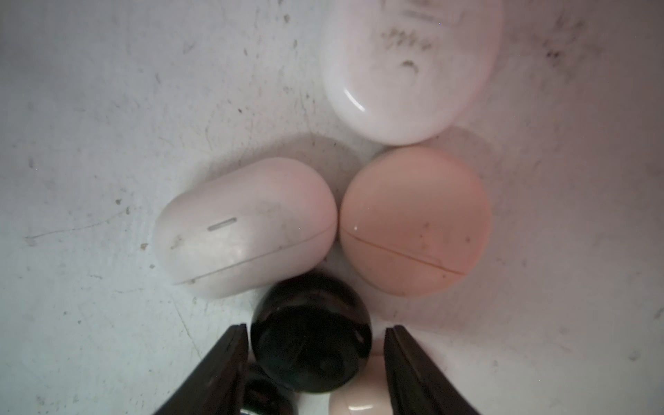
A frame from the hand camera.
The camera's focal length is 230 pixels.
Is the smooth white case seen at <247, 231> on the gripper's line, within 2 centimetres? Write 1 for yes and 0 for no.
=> 0
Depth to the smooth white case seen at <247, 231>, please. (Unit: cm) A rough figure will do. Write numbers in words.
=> seven centimetres
